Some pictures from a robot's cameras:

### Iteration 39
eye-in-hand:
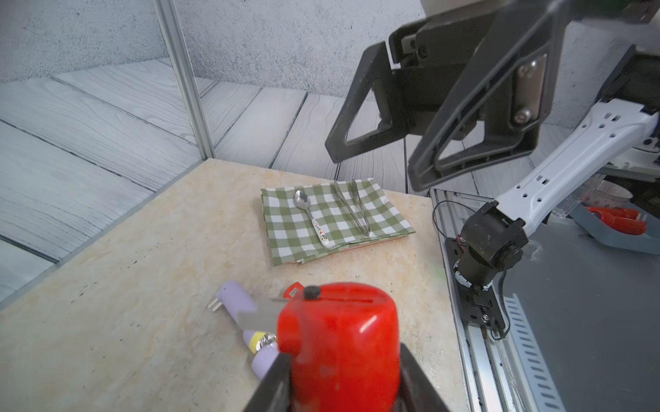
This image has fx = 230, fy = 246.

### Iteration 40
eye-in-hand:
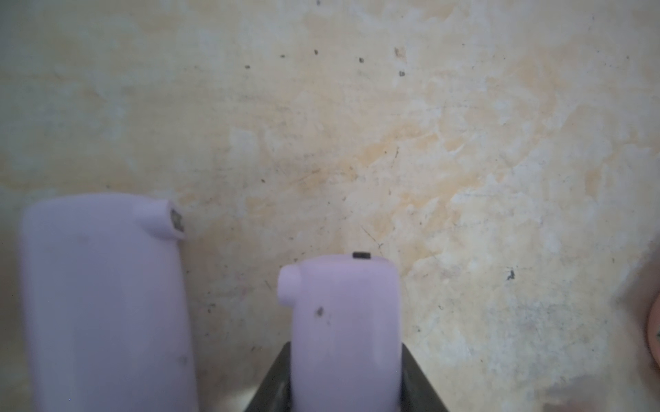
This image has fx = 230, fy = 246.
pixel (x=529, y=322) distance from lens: 0.136 m.
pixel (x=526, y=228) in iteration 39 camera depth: 0.335 m.
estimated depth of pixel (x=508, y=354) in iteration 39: 0.357 m.
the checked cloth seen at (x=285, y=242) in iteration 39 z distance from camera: 0.461 m.
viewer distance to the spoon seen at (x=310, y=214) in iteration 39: 0.525 m.
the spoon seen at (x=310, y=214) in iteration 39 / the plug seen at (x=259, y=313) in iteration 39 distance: 0.243 m.
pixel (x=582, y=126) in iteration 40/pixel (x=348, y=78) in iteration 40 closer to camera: Pixel (x=348, y=78) in iteration 40.
